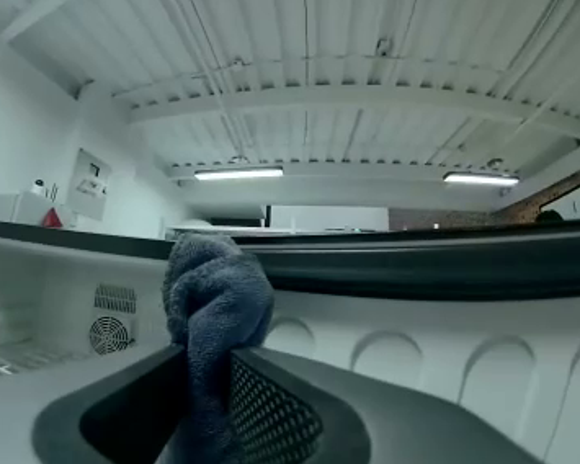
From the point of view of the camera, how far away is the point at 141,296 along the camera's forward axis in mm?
389

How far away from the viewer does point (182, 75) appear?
1.878 metres

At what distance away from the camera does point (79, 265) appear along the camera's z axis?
365 mm

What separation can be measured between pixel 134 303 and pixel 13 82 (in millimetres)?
2234

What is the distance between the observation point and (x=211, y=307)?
100 millimetres

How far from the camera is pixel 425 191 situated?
3.710 meters

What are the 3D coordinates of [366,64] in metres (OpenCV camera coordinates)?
(0.716, -1.364, 1.895)

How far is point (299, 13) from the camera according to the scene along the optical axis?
140.9cm

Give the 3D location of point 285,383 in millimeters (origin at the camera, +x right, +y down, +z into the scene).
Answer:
(1, 50, 76)

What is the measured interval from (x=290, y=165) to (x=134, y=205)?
2253 mm

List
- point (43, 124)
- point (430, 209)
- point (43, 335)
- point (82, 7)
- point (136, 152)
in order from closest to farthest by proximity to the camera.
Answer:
point (43, 335) < point (82, 7) < point (43, 124) < point (136, 152) < point (430, 209)

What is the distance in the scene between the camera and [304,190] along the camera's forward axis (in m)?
3.805

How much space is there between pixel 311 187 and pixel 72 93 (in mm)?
3304

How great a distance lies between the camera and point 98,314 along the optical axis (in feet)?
1.178

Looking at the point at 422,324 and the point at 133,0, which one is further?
the point at 133,0

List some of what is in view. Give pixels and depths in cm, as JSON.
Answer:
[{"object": "cloth", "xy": [213, 303], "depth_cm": 10.1}]

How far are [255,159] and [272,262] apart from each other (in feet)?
11.811

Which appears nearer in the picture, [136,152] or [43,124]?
[43,124]
